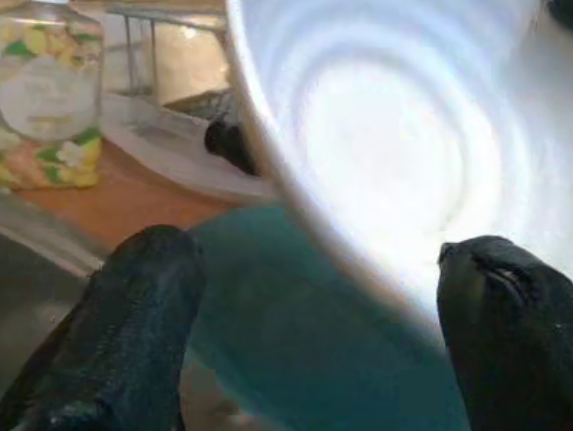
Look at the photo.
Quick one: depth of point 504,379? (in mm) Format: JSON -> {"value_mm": 76}
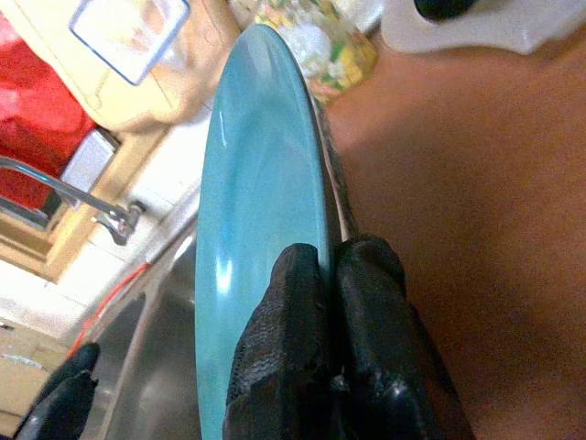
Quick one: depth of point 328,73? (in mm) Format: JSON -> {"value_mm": 385}
